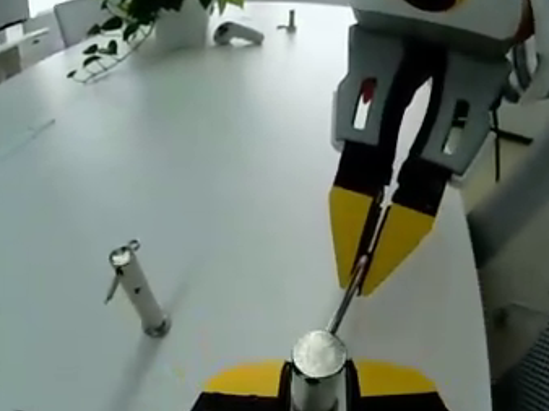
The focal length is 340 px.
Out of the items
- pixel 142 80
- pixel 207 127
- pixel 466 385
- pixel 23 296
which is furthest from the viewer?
pixel 142 80

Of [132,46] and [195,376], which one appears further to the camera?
[132,46]

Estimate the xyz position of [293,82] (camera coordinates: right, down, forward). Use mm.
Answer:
(27, -198, 525)

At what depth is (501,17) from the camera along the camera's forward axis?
9.4 cm

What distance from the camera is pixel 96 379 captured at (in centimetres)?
16.2

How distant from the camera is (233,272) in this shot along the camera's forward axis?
0.227 m

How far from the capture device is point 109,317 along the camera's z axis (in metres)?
0.197

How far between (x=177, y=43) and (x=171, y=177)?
0.586 meters

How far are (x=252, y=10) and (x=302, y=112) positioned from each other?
1.137 metres

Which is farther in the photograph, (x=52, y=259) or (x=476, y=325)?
(x=52, y=259)

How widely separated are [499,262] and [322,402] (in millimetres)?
205

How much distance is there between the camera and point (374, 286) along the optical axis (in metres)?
0.148

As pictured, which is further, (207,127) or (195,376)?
(207,127)

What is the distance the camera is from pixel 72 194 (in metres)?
0.302

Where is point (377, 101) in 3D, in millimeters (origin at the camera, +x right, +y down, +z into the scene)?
(47, -48, 148)

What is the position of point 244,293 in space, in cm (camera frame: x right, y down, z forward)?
(-2.0, 5.6, 21.4)

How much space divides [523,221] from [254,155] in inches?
10.19

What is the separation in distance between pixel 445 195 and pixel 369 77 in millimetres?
184

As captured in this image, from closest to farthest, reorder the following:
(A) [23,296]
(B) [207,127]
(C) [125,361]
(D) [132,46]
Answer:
1. (C) [125,361]
2. (A) [23,296]
3. (B) [207,127]
4. (D) [132,46]

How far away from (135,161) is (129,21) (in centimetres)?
48.9

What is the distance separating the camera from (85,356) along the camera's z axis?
0.173 m

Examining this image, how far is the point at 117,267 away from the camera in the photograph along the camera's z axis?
0.490ft

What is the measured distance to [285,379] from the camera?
0.099 metres
